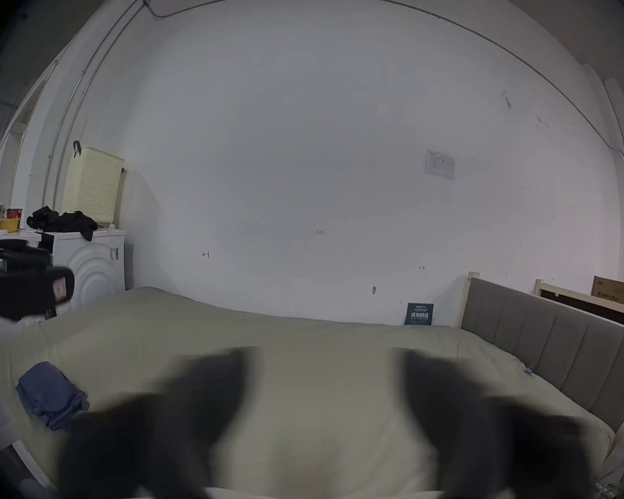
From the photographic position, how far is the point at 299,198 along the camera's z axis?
1.158 meters

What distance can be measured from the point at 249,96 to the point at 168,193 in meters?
0.780

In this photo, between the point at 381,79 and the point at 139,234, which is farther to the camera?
the point at 139,234

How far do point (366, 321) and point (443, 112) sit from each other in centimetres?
142.1

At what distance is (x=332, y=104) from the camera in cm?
112.0

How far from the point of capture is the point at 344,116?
1.122 meters

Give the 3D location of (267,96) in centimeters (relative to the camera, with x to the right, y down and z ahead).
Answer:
(-28.5, -93.2, 113.2)

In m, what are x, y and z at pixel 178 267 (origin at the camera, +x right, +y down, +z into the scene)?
(-0.827, 0.107, 1.208)

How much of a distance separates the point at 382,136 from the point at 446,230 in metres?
0.659

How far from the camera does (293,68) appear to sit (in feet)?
3.644

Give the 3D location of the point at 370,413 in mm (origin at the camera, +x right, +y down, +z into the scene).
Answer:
(141, 421, 450)

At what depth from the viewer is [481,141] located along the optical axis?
3.543 ft

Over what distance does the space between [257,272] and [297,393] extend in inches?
29.89

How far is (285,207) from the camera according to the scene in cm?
116.3

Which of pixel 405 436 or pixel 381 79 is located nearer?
pixel 405 436

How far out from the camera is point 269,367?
63.0cm

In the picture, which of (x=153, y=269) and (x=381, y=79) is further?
(x=153, y=269)

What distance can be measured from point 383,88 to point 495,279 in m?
1.448

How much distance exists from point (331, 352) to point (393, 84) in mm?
1544

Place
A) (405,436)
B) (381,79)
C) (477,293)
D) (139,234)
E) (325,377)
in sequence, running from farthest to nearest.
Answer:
(139,234) > (381,79) > (477,293) > (325,377) > (405,436)

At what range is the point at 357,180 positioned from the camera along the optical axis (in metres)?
1.141

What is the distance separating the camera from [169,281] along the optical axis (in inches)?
47.87

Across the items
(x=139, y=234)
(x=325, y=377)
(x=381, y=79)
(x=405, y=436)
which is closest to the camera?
(x=405, y=436)
